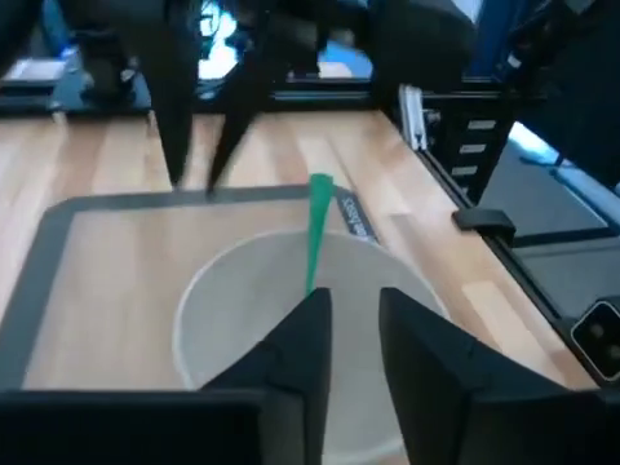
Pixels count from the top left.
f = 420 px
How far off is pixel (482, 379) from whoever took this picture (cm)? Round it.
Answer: 6cm.
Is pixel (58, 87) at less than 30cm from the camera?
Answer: No.
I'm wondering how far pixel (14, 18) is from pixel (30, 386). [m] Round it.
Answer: 0.22m.
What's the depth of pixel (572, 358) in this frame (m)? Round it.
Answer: 0.31m.
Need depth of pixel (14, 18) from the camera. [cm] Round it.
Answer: 13cm.
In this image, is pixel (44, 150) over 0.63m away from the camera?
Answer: No.
